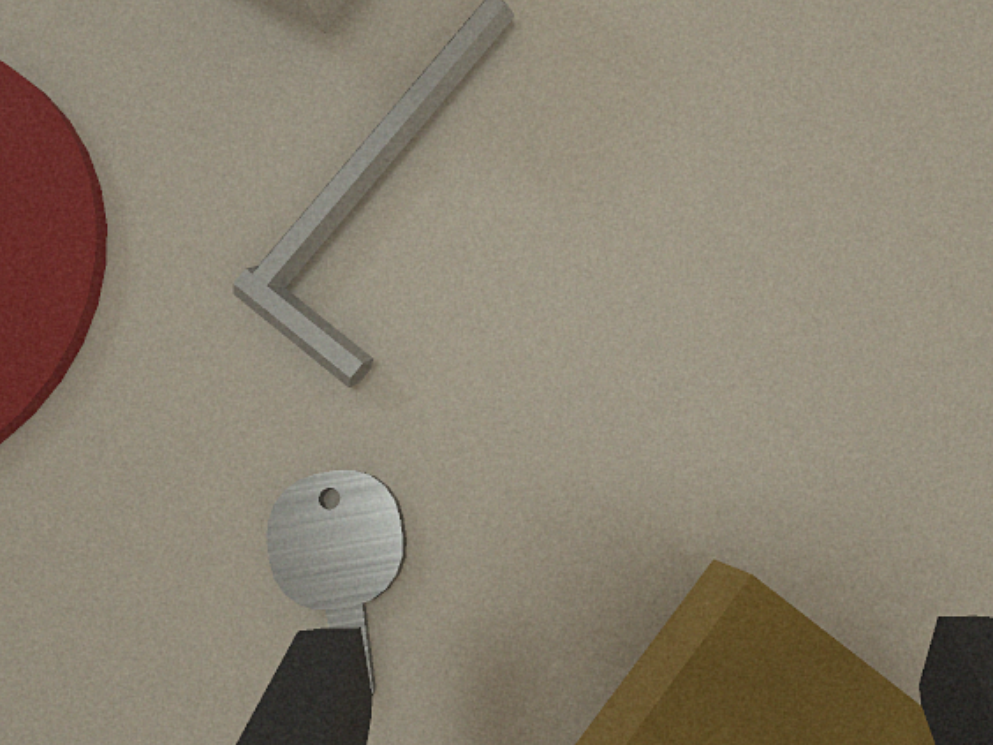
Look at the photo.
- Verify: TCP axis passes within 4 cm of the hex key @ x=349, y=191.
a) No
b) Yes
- a
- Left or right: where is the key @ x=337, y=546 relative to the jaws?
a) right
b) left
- b
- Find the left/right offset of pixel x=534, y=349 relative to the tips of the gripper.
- 1.4 cm to the left
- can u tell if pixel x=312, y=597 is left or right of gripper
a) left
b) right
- a
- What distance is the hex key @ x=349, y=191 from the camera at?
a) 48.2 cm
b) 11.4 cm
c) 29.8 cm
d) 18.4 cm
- d
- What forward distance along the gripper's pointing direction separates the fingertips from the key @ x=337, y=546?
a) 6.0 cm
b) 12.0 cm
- a
